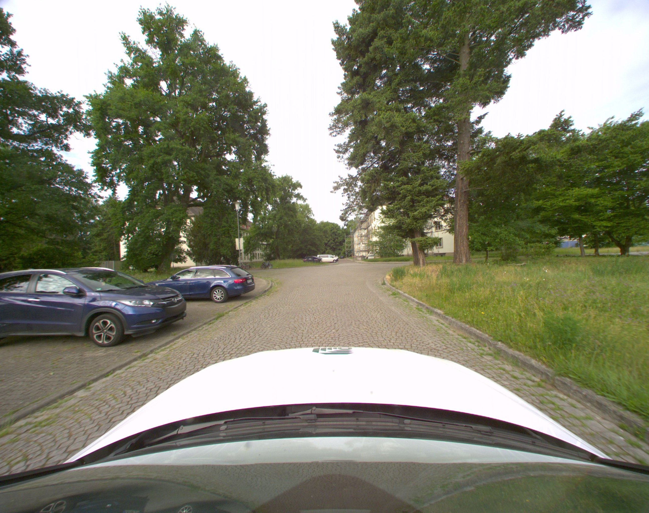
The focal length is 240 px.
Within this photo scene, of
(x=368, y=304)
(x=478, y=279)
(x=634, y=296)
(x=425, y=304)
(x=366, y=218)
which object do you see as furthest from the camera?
(x=366, y=218)

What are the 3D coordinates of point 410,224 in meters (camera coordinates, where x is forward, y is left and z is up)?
(16.10, -5.36, 2.03)

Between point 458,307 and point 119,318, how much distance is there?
7.47m

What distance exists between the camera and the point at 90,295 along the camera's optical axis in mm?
4992

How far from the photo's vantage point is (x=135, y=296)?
5195 mm

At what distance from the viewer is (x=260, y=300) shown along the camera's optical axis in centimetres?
997

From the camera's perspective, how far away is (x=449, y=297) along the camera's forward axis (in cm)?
688

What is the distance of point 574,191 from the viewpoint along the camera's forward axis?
1873 centimetres

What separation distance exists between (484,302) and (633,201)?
26.6 metres

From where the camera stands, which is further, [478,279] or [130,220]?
[130,220]

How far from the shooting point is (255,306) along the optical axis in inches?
334

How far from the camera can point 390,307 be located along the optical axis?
23.7 feet

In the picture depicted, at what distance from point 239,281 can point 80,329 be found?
16.0 feet

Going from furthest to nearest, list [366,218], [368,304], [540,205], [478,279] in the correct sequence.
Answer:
[366,218] → [540,205] → [478,279] → [368,304]

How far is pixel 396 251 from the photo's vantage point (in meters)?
51.4

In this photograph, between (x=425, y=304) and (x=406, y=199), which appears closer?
(x=425, y=304)

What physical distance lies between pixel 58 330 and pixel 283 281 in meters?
12.4

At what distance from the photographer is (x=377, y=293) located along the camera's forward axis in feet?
32.8

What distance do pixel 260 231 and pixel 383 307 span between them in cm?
5459

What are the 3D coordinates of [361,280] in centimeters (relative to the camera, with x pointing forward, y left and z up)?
(1492, -200, -153)

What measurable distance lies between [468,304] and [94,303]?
8181 millimetres

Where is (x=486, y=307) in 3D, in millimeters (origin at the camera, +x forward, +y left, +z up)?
(5457, -3548, -1168)

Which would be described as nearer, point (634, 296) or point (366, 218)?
point (634, 296)
